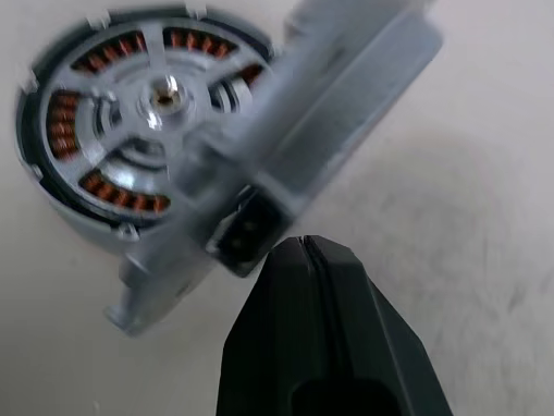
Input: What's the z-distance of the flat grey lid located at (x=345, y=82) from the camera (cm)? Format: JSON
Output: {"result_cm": 8}
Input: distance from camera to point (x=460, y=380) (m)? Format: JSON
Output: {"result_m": 0.14}
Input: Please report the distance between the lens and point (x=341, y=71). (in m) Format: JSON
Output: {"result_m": 0.08}
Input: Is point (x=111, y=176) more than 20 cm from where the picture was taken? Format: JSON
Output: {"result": false}
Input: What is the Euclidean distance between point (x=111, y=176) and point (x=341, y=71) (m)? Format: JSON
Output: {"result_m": 0.09}
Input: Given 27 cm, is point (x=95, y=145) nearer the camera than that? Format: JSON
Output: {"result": true}
